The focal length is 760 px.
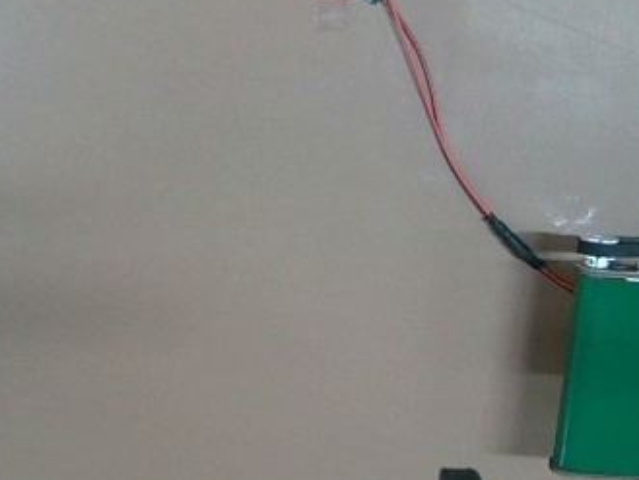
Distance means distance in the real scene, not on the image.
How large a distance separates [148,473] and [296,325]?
0.581 feet

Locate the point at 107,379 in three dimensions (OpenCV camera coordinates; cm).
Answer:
(-17.3, 11.4, 61.0)

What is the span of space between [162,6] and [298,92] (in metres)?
0.122

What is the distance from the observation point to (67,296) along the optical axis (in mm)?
594

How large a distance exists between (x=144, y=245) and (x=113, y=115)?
0.344ft

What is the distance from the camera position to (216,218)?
592 mm

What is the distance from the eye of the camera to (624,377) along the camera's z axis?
1.865ft

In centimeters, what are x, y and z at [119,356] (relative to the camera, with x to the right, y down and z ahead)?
(-16.3, 9.5, 60.7)

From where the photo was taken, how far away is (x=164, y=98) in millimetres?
570

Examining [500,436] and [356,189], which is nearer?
[356,189]

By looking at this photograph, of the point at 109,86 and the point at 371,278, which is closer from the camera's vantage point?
the point at 109,86

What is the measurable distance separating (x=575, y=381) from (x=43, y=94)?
17.87 inches

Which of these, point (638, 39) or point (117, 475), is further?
point (117, 475)

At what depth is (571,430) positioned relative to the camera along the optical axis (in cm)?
57.4

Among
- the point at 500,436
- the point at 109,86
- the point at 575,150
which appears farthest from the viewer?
the point at 500,436

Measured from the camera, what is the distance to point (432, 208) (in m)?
0.603

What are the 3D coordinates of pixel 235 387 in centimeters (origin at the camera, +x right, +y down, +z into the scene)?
(-6.9, 12.1, 62.0)

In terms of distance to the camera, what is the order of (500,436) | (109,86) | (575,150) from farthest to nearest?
(500,436)
(575,150)
(109,86)

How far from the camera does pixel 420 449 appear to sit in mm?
643

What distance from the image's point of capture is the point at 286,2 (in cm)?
56.2

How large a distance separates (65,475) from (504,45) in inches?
19.55

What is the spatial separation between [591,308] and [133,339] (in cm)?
35.1

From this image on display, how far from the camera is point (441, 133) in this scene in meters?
0.591
